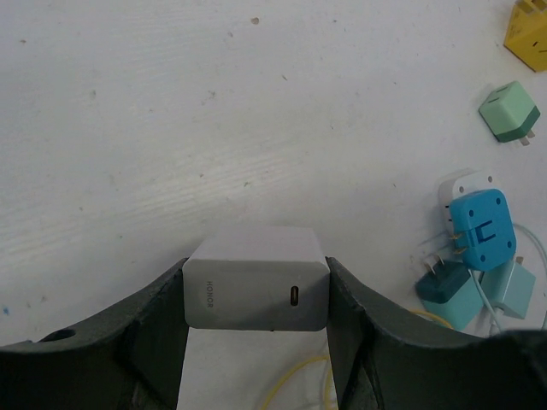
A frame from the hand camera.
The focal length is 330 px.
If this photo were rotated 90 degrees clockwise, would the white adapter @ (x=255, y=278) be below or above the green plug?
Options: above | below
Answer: above
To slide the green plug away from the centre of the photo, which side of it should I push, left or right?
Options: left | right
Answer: left
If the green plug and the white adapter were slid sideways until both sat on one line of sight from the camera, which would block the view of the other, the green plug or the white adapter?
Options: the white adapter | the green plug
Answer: the white adapter
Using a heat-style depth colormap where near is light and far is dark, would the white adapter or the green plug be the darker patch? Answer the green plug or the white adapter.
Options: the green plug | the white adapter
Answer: the green plug
